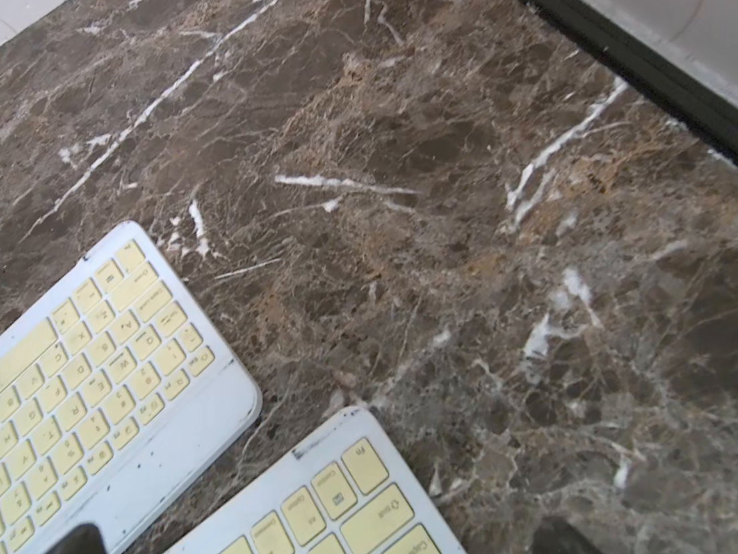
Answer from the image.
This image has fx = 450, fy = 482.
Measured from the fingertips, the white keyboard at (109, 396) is 180 mm away.
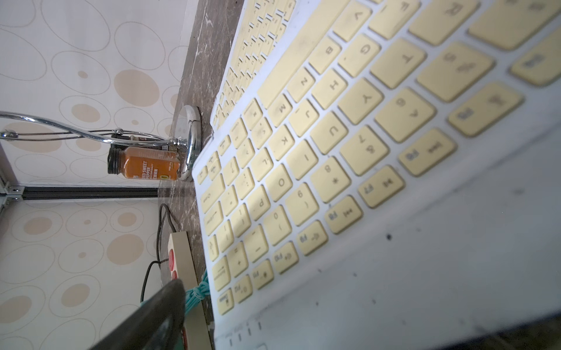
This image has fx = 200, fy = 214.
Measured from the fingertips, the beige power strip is 319 mm away.
